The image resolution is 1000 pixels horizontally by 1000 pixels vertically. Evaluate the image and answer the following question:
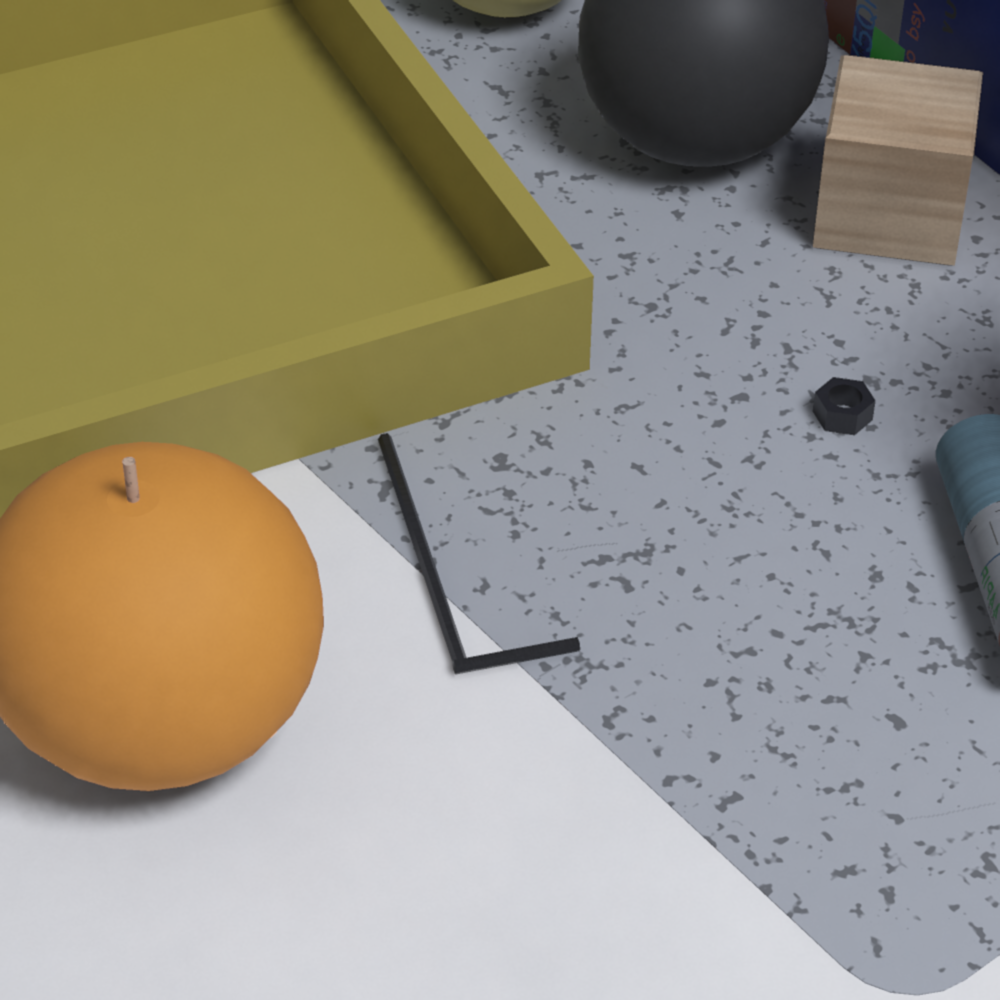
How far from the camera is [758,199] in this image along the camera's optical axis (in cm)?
70.0

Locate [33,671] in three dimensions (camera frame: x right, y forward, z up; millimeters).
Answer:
(-92, 512, -34)

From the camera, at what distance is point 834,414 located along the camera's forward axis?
62.9 centimetres

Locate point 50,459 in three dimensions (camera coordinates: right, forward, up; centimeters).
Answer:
(-10.2, 59.0, 0.9)

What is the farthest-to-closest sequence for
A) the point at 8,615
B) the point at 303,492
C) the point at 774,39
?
the point at 774,39
the point at 303,492
the point at 8,615

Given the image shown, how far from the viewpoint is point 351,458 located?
0.625 meters

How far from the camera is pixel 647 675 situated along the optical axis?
57.6 centimetres

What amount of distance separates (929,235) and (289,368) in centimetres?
17.8

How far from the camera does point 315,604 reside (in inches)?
21.04

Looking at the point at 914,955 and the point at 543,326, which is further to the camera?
the point at 543,326

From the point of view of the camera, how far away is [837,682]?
0.575 metres

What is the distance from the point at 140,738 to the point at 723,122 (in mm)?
250

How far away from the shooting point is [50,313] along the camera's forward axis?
65.8 centimetres

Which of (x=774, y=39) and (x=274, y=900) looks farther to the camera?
(x=774, y=39)

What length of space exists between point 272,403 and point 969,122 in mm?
195

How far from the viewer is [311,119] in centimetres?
71.9

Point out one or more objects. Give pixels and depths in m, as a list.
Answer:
- nut (843, 396): 0.638 m

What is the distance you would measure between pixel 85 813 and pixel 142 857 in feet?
0.057
